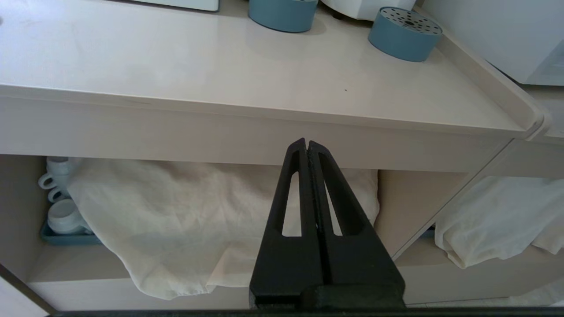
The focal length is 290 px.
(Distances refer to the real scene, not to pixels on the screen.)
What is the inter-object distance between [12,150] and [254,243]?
47.8cm

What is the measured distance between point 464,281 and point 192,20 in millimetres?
1089

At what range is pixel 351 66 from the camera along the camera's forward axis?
0.445m

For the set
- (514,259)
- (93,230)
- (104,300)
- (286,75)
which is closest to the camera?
(286,75)

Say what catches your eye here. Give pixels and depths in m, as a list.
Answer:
- desk [220,65]: 0.370 m

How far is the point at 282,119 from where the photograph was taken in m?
0.340

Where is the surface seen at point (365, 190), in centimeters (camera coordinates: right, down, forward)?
(20.7, 7.4, 71.6)

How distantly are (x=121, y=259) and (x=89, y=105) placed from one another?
43.4cm

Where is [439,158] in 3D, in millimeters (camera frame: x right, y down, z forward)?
(242, -4, 442)

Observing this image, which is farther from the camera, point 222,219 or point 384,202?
point 384,202

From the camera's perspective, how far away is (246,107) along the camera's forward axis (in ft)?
1.055

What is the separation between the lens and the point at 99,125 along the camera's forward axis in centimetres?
31.6

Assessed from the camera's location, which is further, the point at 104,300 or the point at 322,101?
the point at 104,300

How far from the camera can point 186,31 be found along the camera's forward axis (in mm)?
421

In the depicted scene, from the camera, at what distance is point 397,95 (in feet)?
1.344

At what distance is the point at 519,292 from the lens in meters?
1.121

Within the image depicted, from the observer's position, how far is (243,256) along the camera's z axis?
68.8cm

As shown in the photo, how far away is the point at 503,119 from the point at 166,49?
48.9 centimetres
